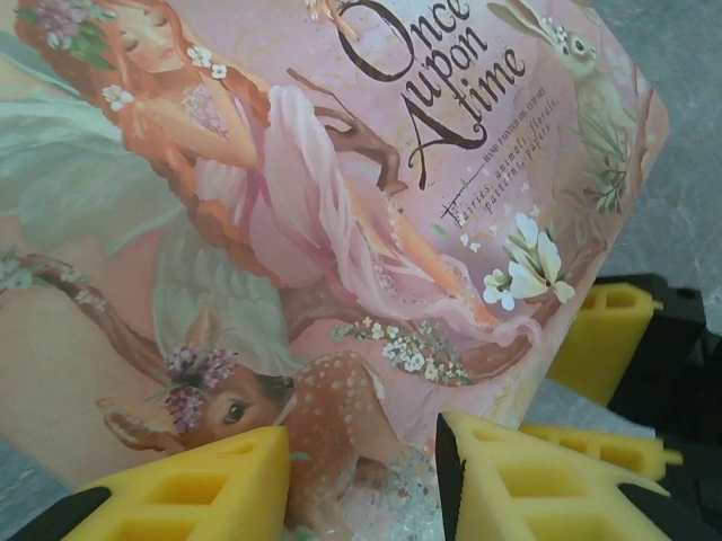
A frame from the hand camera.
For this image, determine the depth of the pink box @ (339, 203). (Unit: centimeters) 11.4
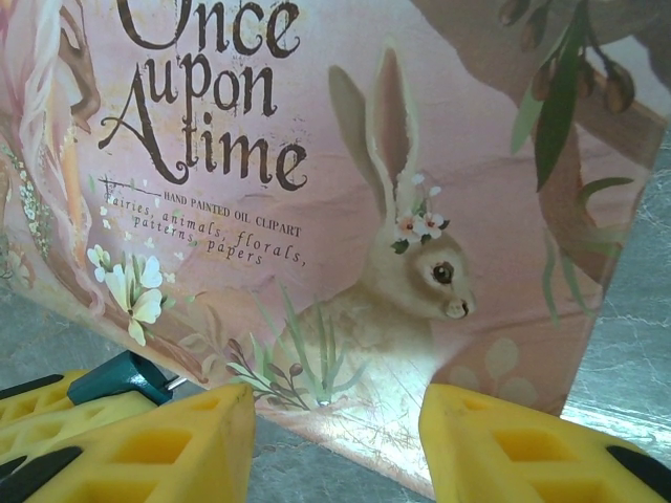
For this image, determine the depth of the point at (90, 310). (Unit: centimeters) 14.5
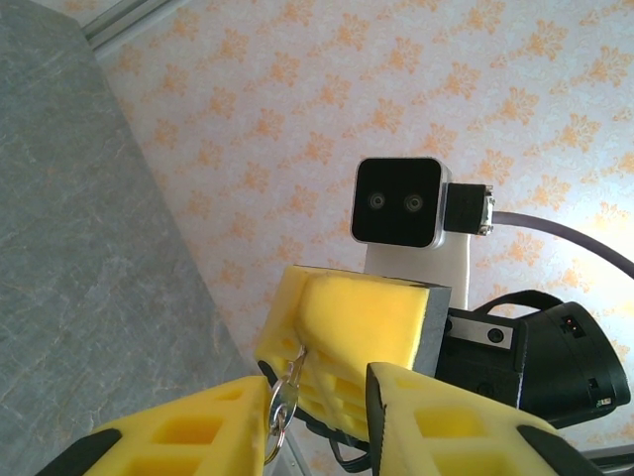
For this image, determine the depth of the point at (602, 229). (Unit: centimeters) 58.7
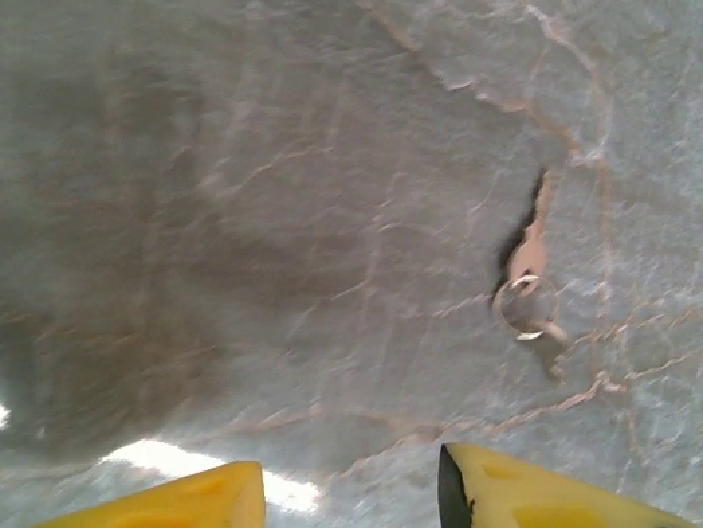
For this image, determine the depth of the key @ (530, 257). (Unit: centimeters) 13.3
